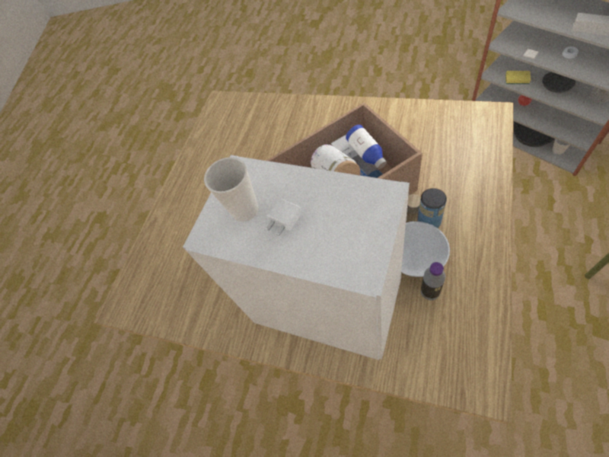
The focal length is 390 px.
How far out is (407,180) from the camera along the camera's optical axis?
3.650 feet

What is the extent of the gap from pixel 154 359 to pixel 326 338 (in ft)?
4.559

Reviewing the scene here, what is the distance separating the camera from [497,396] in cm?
88.0

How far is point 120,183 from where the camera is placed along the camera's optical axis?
8.764 ft

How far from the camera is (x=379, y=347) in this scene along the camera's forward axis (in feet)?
2.851

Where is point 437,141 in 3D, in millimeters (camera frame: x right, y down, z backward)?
(430, -282, -1270)

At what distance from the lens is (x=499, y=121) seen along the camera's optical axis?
126.7cm

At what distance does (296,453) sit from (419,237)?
115.7 centimetres

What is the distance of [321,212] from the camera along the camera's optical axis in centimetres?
68.6

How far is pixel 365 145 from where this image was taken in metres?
1.083

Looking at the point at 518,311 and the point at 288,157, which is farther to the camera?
the point at 518,311

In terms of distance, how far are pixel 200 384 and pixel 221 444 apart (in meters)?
0.288

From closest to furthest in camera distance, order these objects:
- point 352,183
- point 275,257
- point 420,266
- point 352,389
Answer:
point 275,257 → point 352,183 → point 420,266 → point 352,389

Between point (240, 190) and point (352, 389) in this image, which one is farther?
point (352, 389)

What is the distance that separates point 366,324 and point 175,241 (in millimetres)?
751

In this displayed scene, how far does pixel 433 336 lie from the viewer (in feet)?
3.179

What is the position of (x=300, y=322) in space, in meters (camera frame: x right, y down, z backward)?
(-0.010, 0.214, -0.891)
